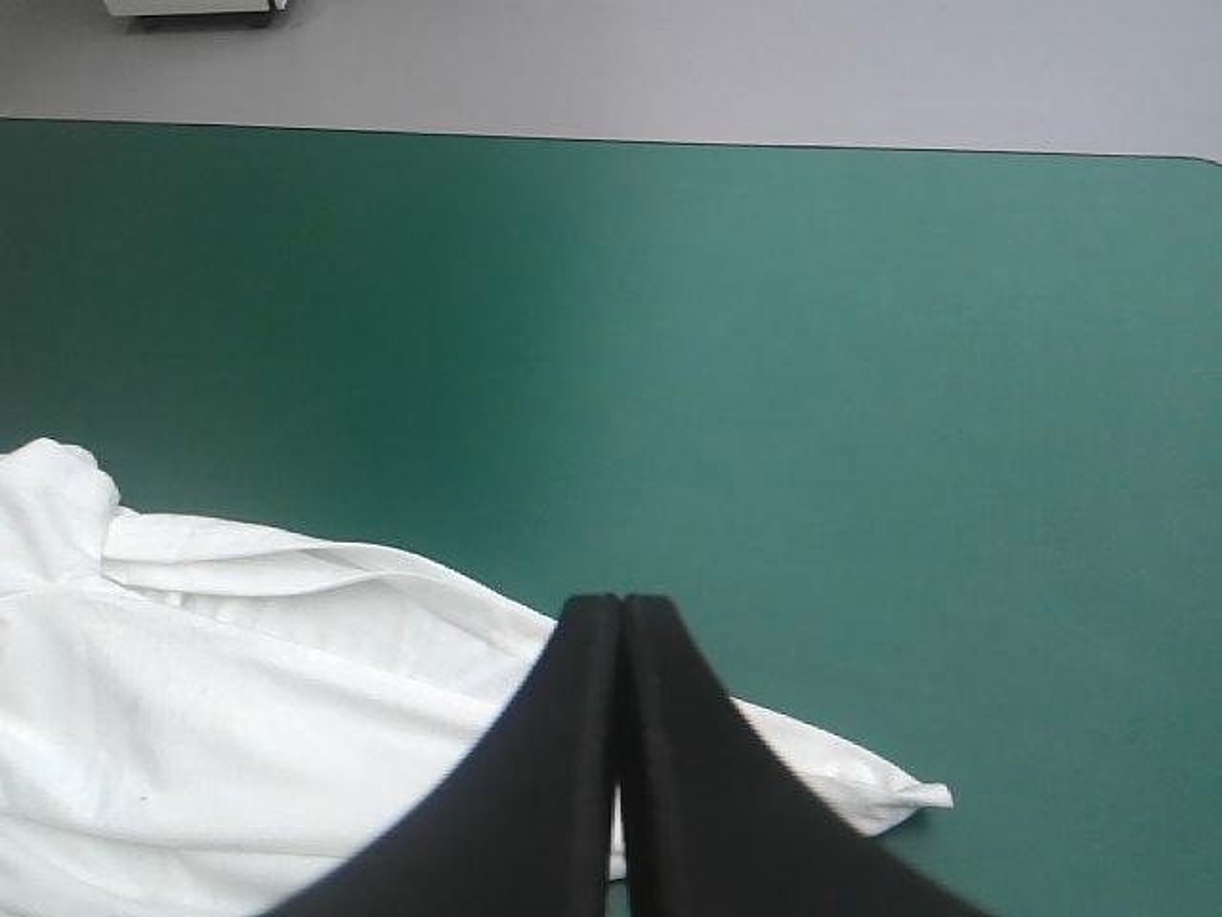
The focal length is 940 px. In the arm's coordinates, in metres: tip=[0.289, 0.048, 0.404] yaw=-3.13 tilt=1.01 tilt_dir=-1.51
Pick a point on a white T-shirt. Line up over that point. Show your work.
White T-shirt: pixel (249, 707)
Going straight down, the gripper lands: below the picture
Offset right in the picture ≈ -0.191 m
Offset up in the picture ≈ 0.109 m
Picture right, in the arm's axes = (cos(yaw), sin(yaw)) = (cos(-3.13), sin(-3.13)) = (-1.000, -0.012)
Picture up, in the arm's axes = (-sin(yaw), cos(yaw)) = (0.012, -1.000)
Move = offset right × picture right + offset up × picture up = -0.191 × (-1.000, -0.012) + 0.109 × (0.012, -1.000) = (0.192, -0.107) m
Goal = tip + move = (0.289, 0.048) + (0.192, -0.107) = (0.481, -0.059) m
Distance to move = √(0.192² + (-0.107)²) = 0.220 m
Lined up already (within 0.02 m)? 0.220 ≥ 0.02, so no
